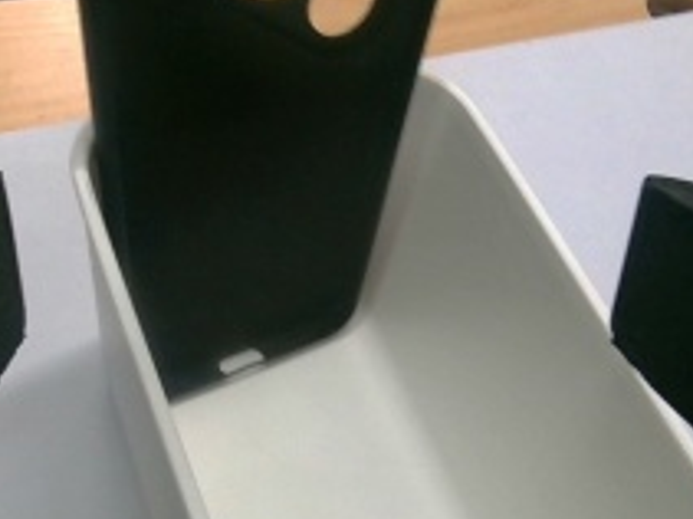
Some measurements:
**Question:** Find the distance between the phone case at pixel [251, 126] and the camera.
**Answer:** 15.6 centimetres or so.

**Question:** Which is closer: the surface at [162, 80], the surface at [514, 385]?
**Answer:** That would be the surface at [162, 80].

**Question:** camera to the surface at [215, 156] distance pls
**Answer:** 15.7 centimetres or so.

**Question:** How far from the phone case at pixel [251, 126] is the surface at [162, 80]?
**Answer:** Roughly 2.5 centimetres in a straight line.

